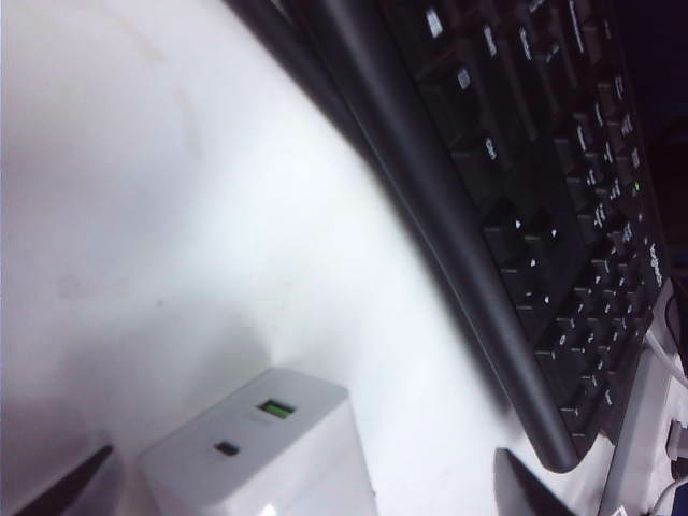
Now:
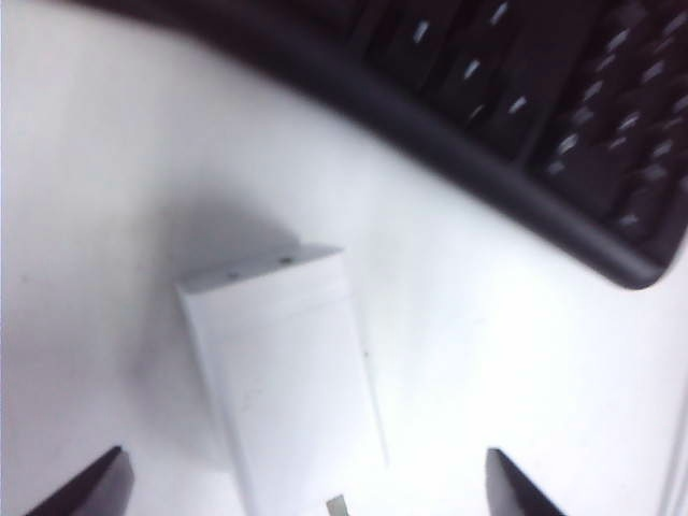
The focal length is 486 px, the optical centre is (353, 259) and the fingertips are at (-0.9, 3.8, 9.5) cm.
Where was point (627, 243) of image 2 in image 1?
[564, 430]
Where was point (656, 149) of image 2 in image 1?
[599, 363]
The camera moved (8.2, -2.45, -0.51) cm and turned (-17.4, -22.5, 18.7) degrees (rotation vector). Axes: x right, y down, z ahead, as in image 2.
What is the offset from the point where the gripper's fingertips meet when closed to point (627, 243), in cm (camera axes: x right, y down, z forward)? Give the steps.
Match in image 1: (564, 430)
Lens distortion: small
Corrected for the turn = (564, 430) rotated by (17.4, 22.5, -18.7) degrees = (872, 172)
Disparity in x = 872 - 627 = 245 px
Pixels from centre = 872 - 353 = 519 px
Depth = (focal length * move right - pixels from centre * move ahead) / disparity = (486 * 8.2 - 519 * (-0.51)) / 245 = (3985.2 - (-264.69)) / 245 = 4249.89 / 245 = 17.3 cm
Right of the camera = (x - centre x) * depth / focal length = (627 - 353) * 17.3 / 486 = 9.8 cm
Down from the camera = (y - centre y) * depth / focal length = (243 - 259) * 17.3 / 486 = -0.6 cm
From the fingertips = (right, down, depth) - fingertips = (9.8, -0.6, 17.3) - (-0.9, 3.8, 9.5) = (10.7, -4.4, 7.8) cm
Is that point where the fingertips would close? no
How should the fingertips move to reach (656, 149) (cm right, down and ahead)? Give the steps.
Match in image 1: (599, 363)
Lens distortion: small
Corrected for the turn = (599, 363) rotated by (17.4, 22.5, -18.7) degrees = (924, 68)
Disparity in x = 924 - 656 = 268 px
Pixels from centre = 924 - 353 = 571 px
Depth = (focal length * move right - pixels from centre * move ahead) / disparity = (486 * 8.2 - 571 * (-0.51)) / 268 = (3985.2 - (-291.21)) / 268 = 4276.41 / 268 = 16.0 cm
Right of the camera = (x - centre x) * depth / focal length = (656 - 353) * 16.0 / 486 = 10.0 cm
Down from the camera = (y - centre y) * depth / focal length = (149 - 259) * 16.0 / 486 = -3.6 cm
From the fingertips = (right, down, depth) - fingertips = (10.0, -3.6, 16.0) - (-0.9, 3.8, 9.5) = (10.9, -7.4, 6.5) cm
Is that point where the fingertips would close? no
